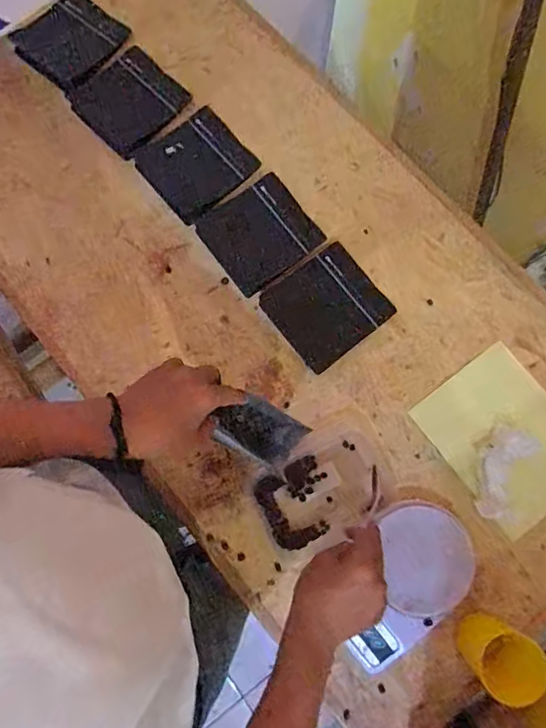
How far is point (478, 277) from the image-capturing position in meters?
0.706

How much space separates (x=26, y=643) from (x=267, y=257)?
56.1cm

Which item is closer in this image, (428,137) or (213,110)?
(213,110)

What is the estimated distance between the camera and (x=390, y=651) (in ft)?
1.958

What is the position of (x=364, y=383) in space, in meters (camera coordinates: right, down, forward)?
(0.125, 0.027, 0.676)

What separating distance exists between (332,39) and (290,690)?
1402 mm

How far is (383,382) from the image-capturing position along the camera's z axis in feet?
2.222

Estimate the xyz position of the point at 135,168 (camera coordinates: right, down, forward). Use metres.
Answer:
(-0.207, -0.294, 0.745)

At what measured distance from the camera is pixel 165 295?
2.310 feet

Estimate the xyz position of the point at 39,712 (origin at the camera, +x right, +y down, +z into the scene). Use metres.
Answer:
(-0.105, 0.157, 0.223)

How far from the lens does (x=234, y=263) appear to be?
28.16 inches

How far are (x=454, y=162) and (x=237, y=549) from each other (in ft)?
3.753

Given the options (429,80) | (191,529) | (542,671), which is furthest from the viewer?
(429,80)

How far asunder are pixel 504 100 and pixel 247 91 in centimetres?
51.7

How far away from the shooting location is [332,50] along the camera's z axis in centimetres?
129.5

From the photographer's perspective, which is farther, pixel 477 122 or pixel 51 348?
pixel 477 122

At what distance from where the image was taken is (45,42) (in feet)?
2.561

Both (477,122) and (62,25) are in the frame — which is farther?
(477,122)

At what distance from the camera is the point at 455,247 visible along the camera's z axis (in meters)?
0.715

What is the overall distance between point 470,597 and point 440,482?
0.140 meters

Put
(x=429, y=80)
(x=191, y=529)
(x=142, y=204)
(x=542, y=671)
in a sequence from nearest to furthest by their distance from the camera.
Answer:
(x=542, y=671)
(x=191, y=529)
(x=142, y=204)
(x=429, y=80)

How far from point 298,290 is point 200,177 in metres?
0.227

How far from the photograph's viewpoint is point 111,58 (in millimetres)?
782
